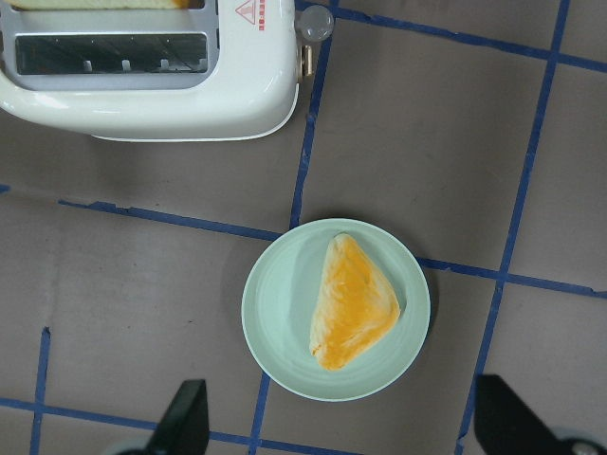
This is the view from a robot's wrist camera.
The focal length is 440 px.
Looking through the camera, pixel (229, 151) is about 0.465 m away.
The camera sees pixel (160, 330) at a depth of 0.487 m.
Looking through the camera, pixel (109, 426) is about 0.499 m away.
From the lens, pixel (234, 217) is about 0.473 m away.
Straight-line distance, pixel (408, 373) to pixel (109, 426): 0.344 m.
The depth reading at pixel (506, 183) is 0.477 m.
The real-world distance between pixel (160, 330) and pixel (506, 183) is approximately 0.411 m.
